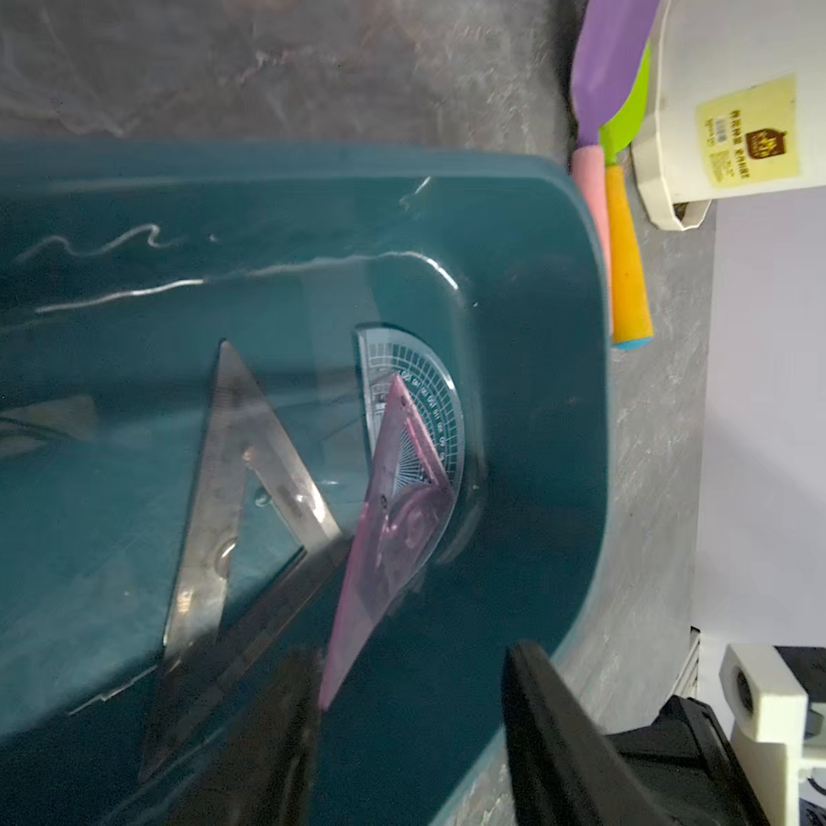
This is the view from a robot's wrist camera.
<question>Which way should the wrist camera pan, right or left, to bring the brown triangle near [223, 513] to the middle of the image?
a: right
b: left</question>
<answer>b</answer>
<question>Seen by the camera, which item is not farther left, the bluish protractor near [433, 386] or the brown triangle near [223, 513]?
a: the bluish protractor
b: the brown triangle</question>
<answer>a</answer>
